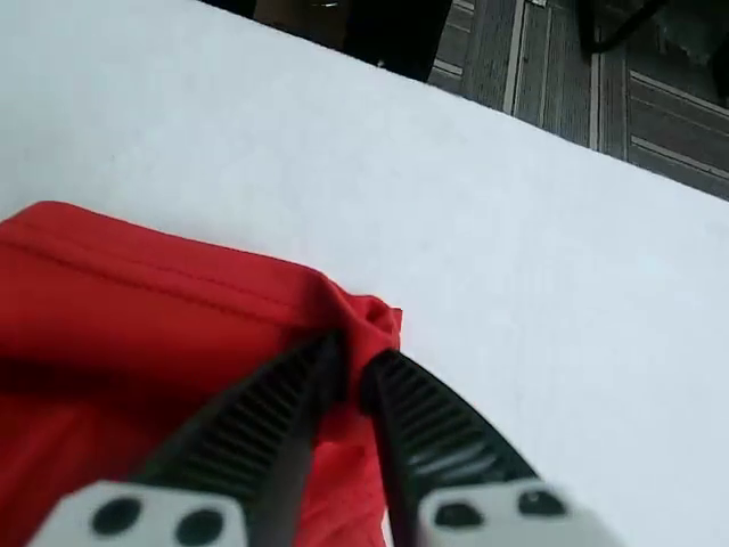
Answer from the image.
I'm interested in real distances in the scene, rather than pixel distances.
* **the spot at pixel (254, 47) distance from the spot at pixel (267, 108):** 0.030 metres
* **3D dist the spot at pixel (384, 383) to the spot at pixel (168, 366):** 0.065 metres
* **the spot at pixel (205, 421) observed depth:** 0.097 metres
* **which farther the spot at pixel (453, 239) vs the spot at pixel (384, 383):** the spot at pixel (453, 239)
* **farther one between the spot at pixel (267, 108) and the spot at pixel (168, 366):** the spot at pixel (267, 108)
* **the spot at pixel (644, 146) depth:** 1.242 metres
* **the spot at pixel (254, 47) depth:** 0.208 metres
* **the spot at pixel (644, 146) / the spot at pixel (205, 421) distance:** 1.371 metres
